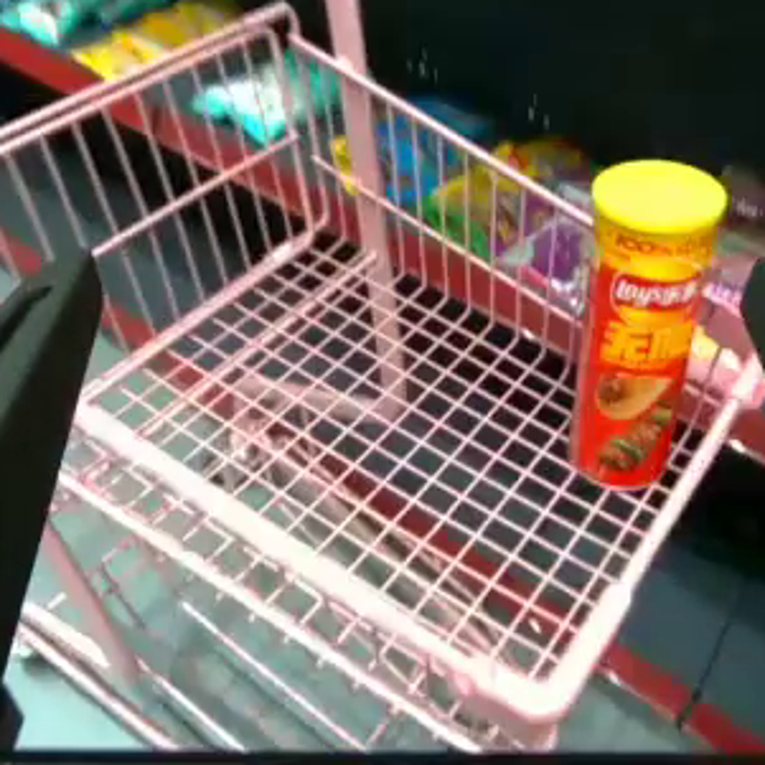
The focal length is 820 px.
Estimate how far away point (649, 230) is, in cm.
43.1
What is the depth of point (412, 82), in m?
1.100
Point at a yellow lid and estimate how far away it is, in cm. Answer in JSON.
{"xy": [656, 196], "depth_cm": 44.2}
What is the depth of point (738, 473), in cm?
106.7
